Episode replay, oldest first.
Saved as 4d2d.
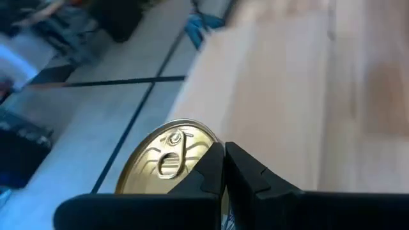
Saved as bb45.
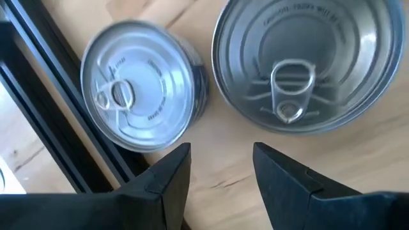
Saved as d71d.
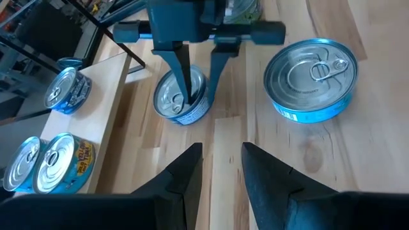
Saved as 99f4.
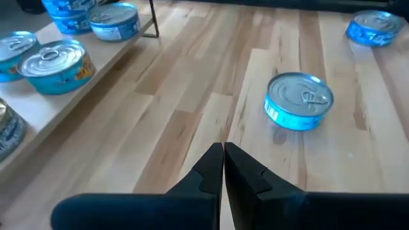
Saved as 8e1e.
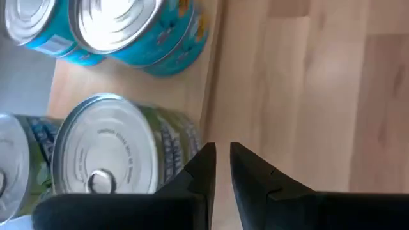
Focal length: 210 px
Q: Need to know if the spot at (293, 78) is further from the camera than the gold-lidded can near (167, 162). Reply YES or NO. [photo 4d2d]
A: YES
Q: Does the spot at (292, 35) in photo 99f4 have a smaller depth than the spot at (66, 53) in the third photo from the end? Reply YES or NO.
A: YES
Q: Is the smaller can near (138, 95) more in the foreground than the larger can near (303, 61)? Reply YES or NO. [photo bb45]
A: NO
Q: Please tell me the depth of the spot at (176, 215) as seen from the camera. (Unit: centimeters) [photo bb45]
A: 7.6 cm
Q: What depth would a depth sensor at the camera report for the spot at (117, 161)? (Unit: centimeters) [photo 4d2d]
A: 166.8 cm
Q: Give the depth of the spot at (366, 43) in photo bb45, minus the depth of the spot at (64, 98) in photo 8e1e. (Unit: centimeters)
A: -13.9 cm
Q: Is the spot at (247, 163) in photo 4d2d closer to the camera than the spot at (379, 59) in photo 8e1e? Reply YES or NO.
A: YES
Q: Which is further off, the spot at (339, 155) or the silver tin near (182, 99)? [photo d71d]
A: The silver tin near (182, 99)
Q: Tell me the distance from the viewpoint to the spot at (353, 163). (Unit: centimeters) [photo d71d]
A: 18.3 cm
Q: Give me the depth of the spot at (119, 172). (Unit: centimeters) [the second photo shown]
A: 17.8 cm
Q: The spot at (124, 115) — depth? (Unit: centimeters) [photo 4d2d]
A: 199.6 cm
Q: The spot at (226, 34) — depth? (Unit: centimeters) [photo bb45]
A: 10.7 cm
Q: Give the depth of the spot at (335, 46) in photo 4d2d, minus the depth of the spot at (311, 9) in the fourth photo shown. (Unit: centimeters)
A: -21.1 cm
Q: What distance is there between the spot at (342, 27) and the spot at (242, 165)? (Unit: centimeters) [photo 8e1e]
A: 17.1 cm
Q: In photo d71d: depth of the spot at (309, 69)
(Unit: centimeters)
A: 20.8 cm
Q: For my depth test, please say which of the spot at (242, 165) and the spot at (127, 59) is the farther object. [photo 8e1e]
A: The spot at (127, 59)
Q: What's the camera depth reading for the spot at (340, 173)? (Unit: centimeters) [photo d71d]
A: 18.5 cm
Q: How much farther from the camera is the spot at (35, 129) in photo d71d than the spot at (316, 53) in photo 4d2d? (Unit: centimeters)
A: 228.8 cm
